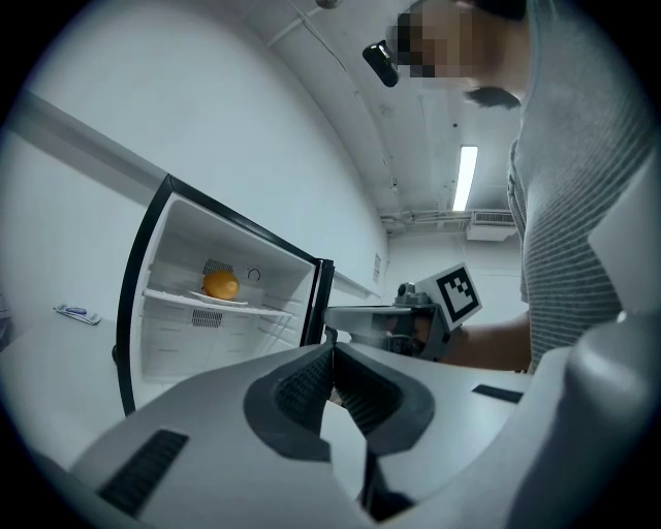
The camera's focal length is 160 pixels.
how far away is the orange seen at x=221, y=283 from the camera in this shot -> ~31.0 centimeters.
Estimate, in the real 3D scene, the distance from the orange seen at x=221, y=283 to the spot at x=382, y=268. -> ~233.0 centimeters.
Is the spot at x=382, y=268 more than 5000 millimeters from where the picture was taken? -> No.
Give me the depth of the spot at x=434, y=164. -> ~136.1 centimeters.
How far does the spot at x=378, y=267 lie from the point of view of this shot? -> ~223.9 centimeters.
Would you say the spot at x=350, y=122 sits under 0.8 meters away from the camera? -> No.
